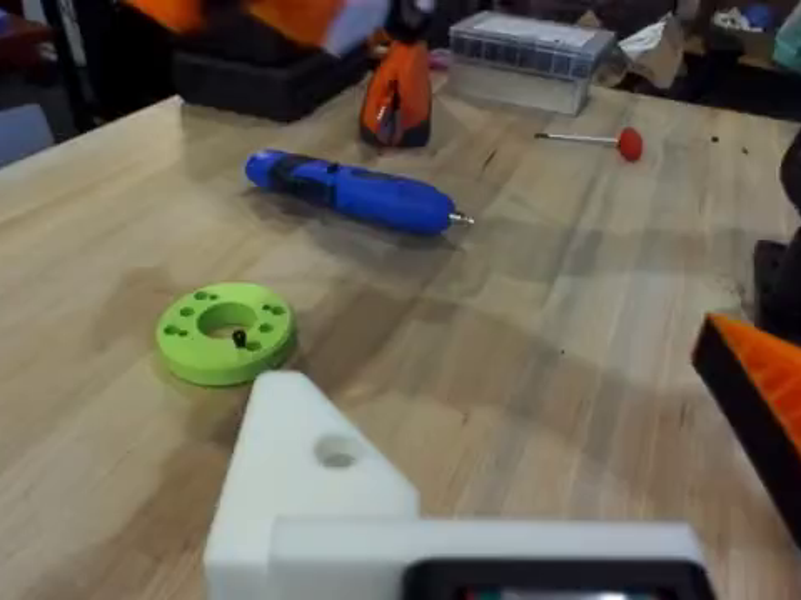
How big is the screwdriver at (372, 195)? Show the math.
True size ≈ 22.3 cm
Edge pixels: (245, 164), (473, 221)
Apparent size = sqrt((473 - 245)^2 + (221 - 164)^2) = 235 px
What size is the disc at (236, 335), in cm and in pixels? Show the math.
True size ≈ 8.7 cm
Edge pixels: (156, 335), (294, 335)
Apparent size = 294 - 156 = 138 px
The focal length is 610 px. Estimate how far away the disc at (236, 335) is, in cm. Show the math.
Depth = focal length * true size / apparent size = 610 * 8.7 / 138 = 38.5 cm
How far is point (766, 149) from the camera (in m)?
0.757
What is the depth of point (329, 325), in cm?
43.8
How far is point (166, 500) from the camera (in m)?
0.318
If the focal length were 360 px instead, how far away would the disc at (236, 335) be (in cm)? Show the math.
Depth = focal length * true size / apparent size = 360 * 8.7 / 138 = 22.7 cm
